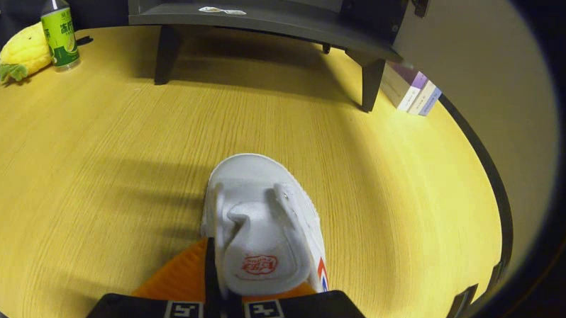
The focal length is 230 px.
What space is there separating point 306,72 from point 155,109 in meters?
0.285

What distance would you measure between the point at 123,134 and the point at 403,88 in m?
0.483

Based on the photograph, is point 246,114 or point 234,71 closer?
point 246,114

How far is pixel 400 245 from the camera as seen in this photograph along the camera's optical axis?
221 millimetres

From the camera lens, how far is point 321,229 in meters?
0.214

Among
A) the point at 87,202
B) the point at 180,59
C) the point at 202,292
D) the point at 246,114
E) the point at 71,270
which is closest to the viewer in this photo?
the point at 202,292

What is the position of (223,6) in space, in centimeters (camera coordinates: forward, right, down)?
(24.6, -6.7, -24.2)

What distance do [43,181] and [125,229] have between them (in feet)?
0.413

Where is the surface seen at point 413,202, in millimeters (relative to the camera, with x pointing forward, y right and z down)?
(267, 176, 66)

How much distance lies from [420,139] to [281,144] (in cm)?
27.9

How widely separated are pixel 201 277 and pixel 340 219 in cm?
16.4

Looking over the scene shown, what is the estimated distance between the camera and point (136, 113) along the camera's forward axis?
0.807ft

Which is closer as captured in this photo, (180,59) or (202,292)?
(202,292)

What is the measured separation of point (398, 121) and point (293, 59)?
0.819 feet

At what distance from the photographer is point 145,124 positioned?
0.783ft

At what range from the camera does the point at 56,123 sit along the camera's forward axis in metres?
0.197

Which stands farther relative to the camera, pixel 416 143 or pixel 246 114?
pixel 416 143

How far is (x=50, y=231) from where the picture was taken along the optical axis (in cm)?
12.5

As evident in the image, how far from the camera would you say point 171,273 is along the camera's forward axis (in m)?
0.091

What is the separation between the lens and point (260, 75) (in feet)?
1.197

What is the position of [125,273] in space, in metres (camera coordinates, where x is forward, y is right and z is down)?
(0.136, -0.119, 0.113)

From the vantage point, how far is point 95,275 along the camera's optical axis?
0.401ft

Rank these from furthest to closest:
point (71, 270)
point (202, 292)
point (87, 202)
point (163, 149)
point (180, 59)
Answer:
point (180, 59)
point (163, 149)
point (87, 202)
point (71, 270)
point (202, 292)
